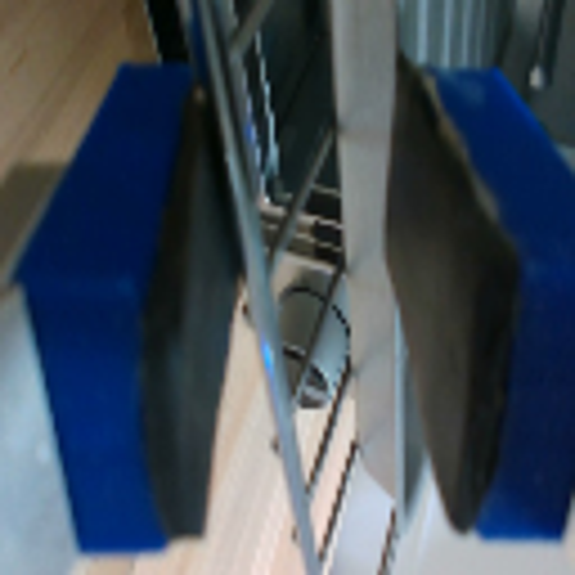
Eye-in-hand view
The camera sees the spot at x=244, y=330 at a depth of 31.1 cm.
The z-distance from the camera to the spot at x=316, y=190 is 22.5 cm.
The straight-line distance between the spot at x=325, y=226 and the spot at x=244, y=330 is 10.3 cm.
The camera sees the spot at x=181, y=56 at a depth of 18.5 cm.
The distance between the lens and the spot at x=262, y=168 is 22.3 cm.
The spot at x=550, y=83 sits 23.2 cm from the camera.
